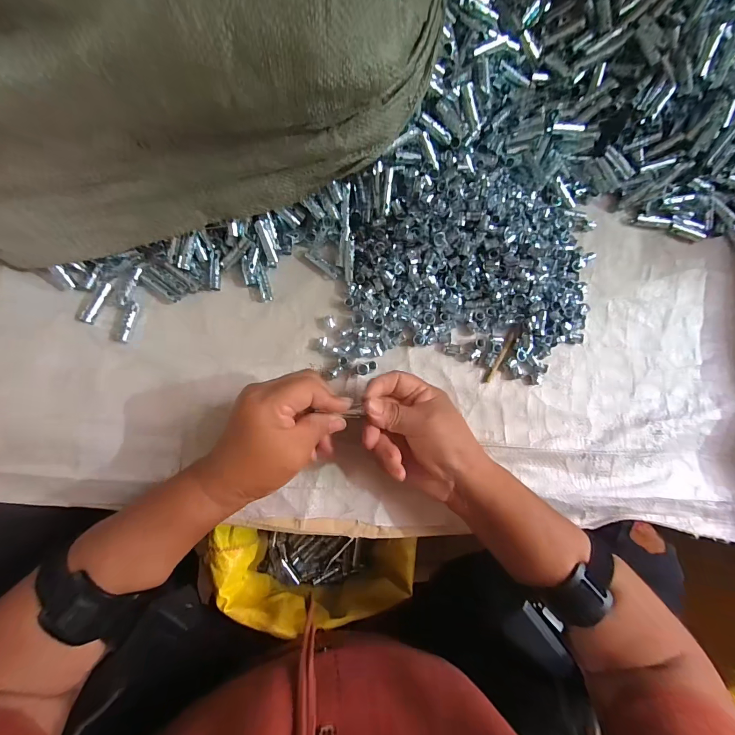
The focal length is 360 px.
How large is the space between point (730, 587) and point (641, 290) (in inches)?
13.44

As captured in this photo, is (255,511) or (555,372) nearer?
(255,511)

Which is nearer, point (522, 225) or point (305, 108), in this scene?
point (305, 108)

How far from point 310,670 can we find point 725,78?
65.7 centimetres

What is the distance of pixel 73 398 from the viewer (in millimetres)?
312

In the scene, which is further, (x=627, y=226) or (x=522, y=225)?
(x=627, y=226)

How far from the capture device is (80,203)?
0.906 ft

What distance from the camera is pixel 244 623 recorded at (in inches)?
14.33

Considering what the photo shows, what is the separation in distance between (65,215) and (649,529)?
59.3cm

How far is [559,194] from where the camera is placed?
1.272 ft

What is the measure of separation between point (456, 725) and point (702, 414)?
0.375 m

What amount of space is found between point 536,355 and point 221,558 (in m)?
0.384

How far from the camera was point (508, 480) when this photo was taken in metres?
0.290

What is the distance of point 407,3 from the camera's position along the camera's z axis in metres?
0.220

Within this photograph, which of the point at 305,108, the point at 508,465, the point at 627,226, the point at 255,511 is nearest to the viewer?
the point at 305,108

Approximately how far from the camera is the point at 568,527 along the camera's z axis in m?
0.294

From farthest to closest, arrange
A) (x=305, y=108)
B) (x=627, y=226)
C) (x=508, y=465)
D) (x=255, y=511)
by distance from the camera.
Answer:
(x=627, y=226), (x=508, y=465), (x=255, y=511), (x=305, y=108)

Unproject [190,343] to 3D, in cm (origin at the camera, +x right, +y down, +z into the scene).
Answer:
(-16.5, -2.2, 33.1)

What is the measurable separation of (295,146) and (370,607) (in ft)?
1.535

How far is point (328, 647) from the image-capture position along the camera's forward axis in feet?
1.012

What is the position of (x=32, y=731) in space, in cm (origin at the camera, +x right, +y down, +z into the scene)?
(-19.6, 21.2, 20.8)

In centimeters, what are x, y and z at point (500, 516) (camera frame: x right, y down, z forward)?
(10.6, 11.8, 28.3)

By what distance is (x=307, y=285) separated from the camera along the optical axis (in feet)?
1.170
